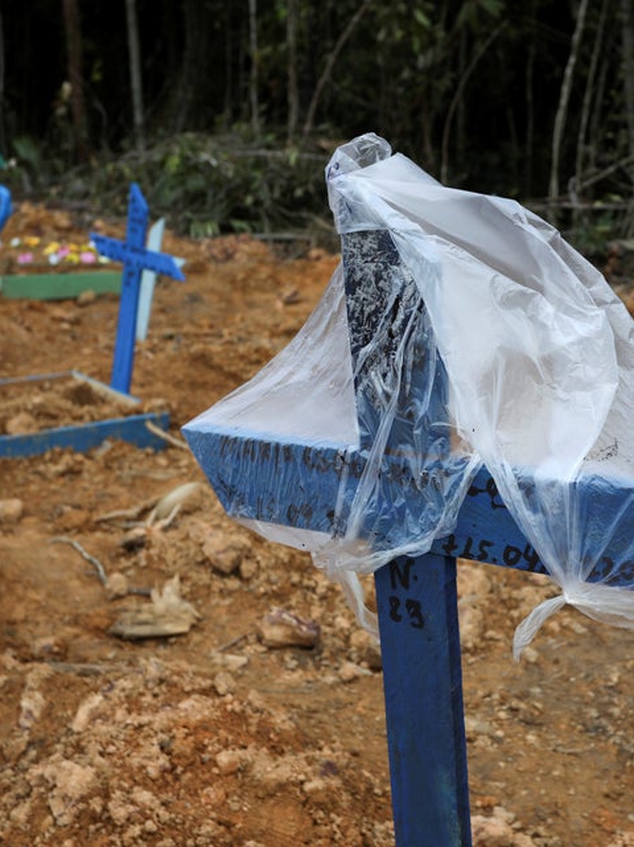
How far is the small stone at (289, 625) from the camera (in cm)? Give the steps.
Endpoints: (258, 629), (320, 629)
Real size ≈ 18.3 cm
Apparent size = 320 − 258 = 62 px
Focal length ≈ 1100 px
Depth = focal length × real size / apparent size = 1100 × 18.3 / 62 = 324.7 cm
